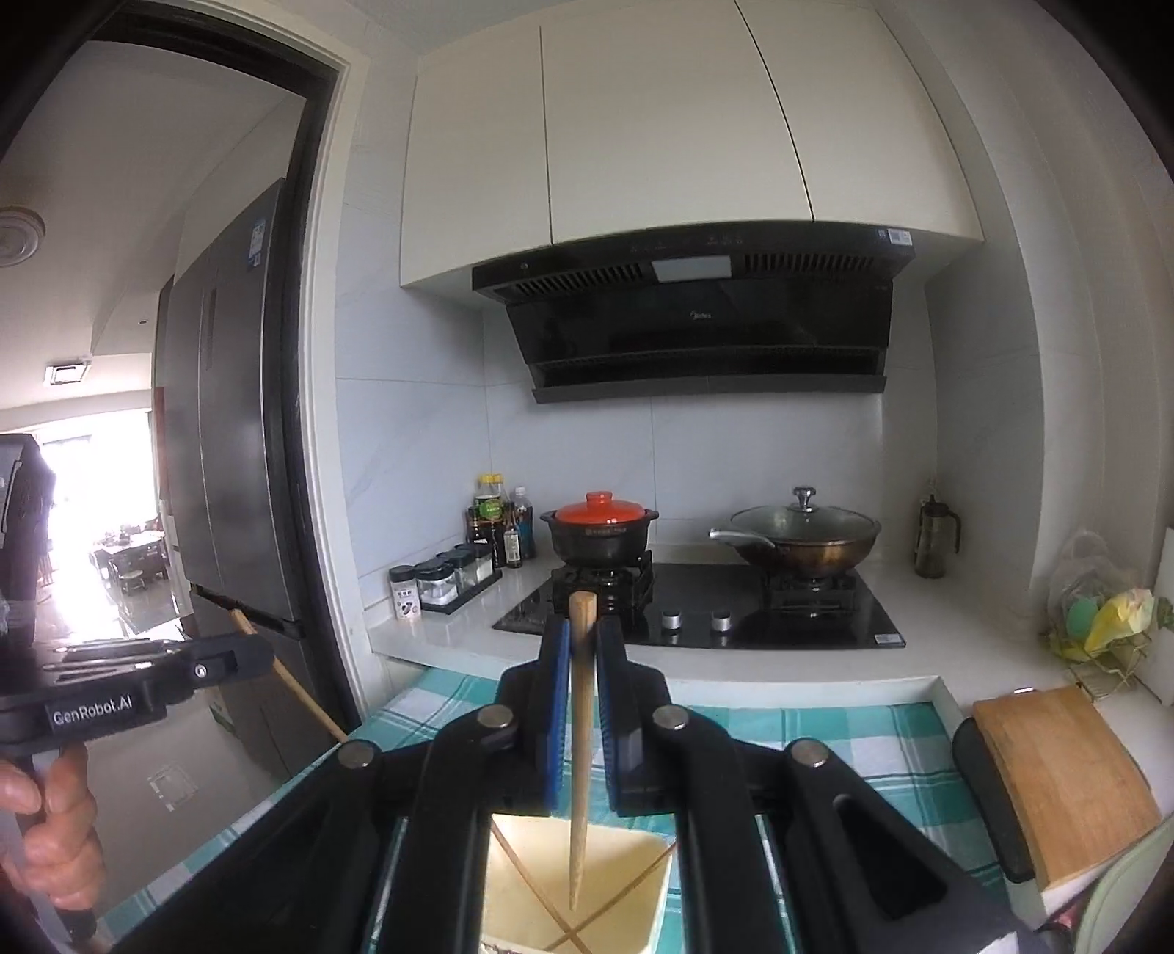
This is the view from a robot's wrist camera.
I'd like to know the width of the red-lidded pot. Round it.
20 cm
